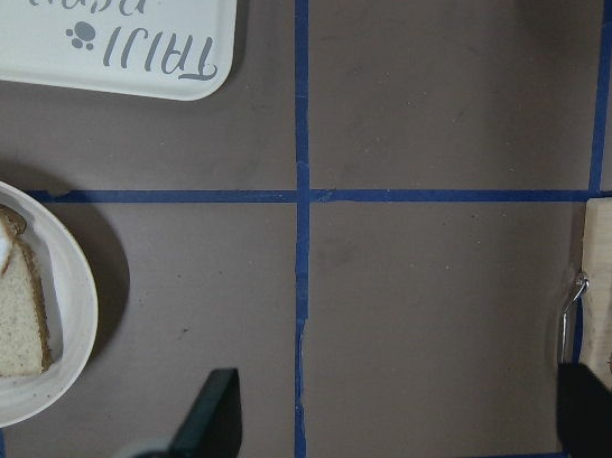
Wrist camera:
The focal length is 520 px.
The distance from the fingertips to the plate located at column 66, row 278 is 32.8 cm.
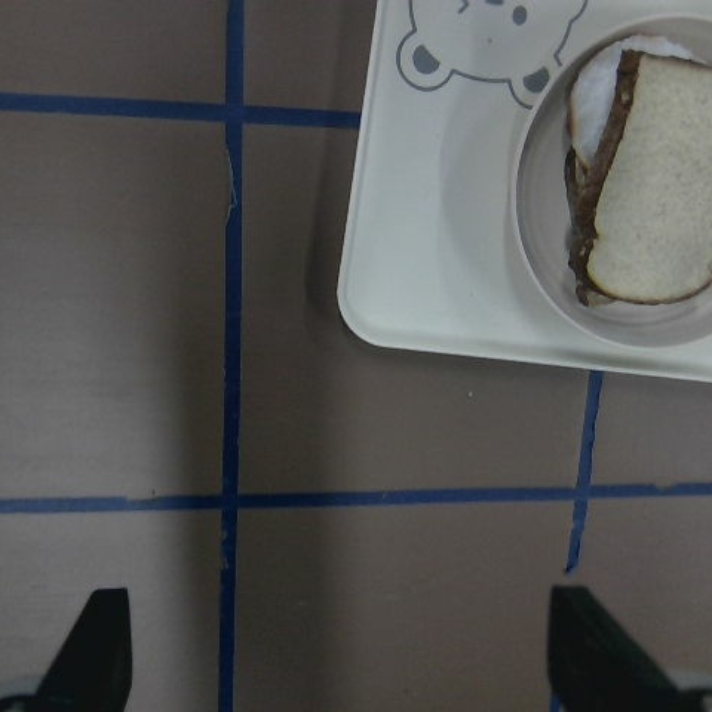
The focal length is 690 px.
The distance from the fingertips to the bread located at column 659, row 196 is 34.0 cm.
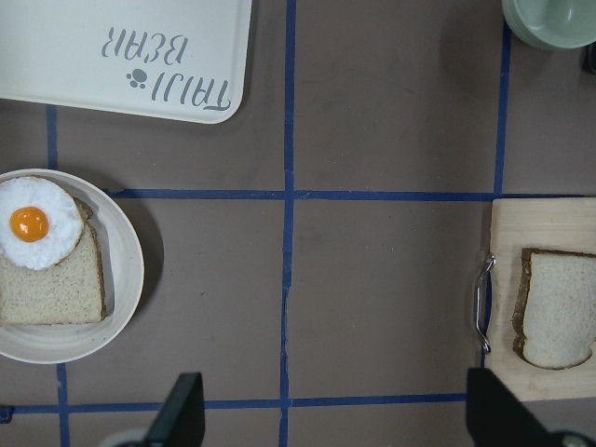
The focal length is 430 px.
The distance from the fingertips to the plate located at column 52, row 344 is 40.8 cm.
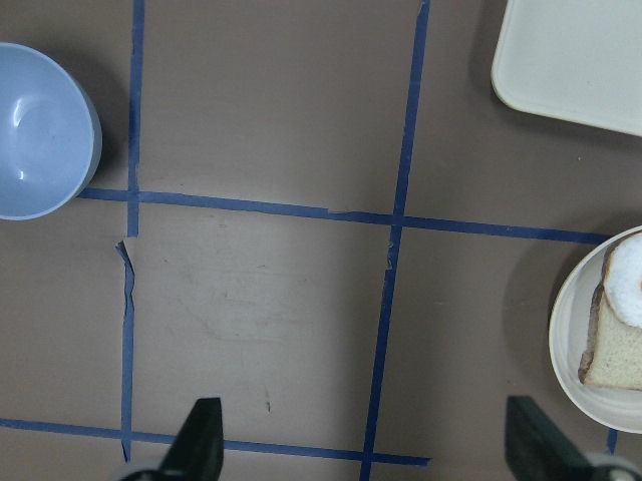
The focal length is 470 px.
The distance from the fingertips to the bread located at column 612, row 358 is 36.9 cm.
